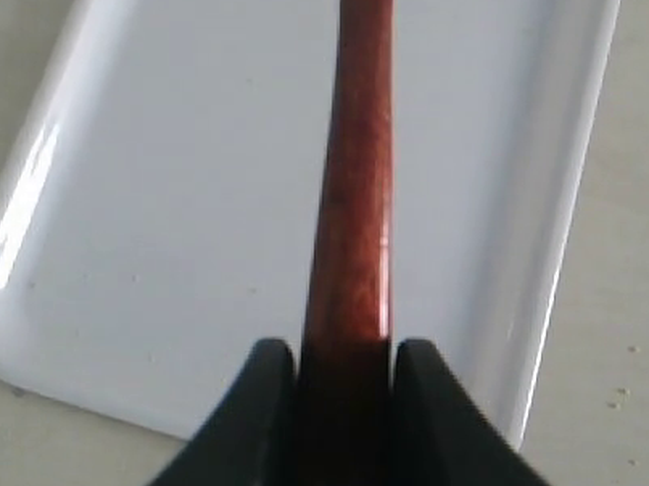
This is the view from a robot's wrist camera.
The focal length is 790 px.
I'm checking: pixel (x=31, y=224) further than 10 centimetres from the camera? yes
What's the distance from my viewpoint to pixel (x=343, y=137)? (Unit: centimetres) 11.0 centimetres
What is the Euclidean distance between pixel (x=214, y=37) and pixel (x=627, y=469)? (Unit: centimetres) 21.5 centimetres
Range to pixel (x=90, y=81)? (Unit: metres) 0.298 metres
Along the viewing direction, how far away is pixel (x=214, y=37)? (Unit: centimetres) 30.4 centimetres
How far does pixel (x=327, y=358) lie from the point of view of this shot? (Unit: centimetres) 10.5 centimetres
